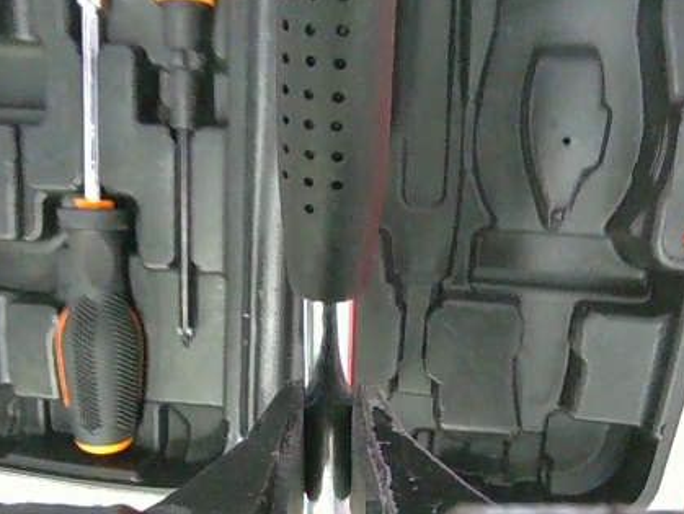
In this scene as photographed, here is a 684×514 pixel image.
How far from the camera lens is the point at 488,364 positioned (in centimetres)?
22.5

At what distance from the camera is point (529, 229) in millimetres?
231

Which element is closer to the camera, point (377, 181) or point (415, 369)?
point (377, 181)

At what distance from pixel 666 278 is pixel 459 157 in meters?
0.081

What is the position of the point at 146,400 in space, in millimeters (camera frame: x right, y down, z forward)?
(-79, 58, 252)

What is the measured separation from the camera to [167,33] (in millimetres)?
222

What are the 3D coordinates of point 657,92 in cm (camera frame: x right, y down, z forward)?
(10.2, -5.3, 21.2)

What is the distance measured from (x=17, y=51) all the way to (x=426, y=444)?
0.216m

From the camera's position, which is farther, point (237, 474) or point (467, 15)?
point (467, 15)

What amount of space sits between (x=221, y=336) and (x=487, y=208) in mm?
110

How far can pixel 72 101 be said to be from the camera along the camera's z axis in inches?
9.20

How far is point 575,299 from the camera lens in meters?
0.226

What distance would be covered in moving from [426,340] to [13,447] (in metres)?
0.176

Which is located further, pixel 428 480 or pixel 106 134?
pixel 106 134

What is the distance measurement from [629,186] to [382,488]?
176mm

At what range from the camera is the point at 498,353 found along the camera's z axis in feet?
0.735

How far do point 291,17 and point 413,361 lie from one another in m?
0.151

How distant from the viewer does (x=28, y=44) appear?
9.55 inches

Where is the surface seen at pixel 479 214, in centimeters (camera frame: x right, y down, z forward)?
(4.9, -1.5, 23.4)

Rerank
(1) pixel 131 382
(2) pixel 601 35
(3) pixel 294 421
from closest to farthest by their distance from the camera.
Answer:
1. (3) pixel 294 421
2. (2) pixel 601 35
3. (1) pixel 131 382

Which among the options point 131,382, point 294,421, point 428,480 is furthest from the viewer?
point 131,382

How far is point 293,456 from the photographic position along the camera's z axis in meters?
0.102

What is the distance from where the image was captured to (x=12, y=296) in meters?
0.255
